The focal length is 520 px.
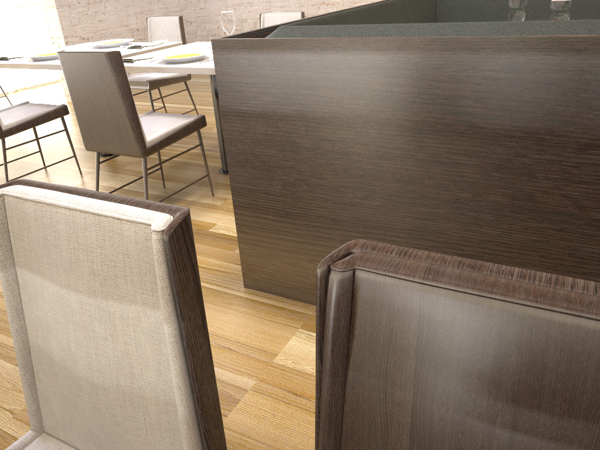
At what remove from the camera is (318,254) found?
1.88 m

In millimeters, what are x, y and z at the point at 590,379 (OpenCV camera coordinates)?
(237, 144, 423)

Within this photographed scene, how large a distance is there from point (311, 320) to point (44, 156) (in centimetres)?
303

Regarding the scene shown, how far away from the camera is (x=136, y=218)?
2.11ft

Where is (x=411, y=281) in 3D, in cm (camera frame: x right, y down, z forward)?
(10, 7, 48)

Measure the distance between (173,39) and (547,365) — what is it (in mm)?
4347

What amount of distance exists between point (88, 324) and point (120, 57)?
1869 mm

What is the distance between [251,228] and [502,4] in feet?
7.63

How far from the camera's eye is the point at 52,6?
5.49 meters

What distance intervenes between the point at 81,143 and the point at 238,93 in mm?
2988

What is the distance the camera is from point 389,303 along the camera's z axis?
497mm

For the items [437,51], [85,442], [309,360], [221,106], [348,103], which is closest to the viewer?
[85,442]

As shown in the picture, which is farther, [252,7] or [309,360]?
[252,7]

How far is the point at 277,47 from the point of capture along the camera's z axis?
1.63 m

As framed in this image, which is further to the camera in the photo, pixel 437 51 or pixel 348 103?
pixel 348 103

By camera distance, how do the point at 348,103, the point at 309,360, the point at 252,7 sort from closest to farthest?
the point at 348,103 < the point at 309,360 < the point at 252,7

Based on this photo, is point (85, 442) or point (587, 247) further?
point (587, 247)

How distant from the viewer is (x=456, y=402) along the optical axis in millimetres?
483

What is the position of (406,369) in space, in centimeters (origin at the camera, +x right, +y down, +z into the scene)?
(10, 16, 51)

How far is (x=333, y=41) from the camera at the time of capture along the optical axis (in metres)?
1.53

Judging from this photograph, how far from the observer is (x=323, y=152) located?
5.57ft

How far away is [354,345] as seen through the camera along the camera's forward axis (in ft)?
1.75

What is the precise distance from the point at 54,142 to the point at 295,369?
3.56m
